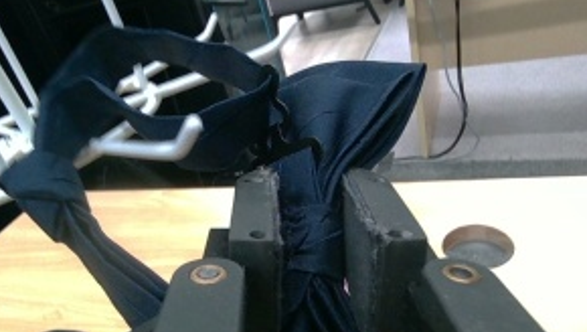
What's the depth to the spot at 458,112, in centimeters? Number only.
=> 174.7
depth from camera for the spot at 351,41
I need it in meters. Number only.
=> 2.874
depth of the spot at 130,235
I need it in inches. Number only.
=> 18.0
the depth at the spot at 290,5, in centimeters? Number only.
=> 301.1
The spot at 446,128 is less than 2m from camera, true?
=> Yes
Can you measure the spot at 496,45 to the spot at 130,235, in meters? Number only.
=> 1.207
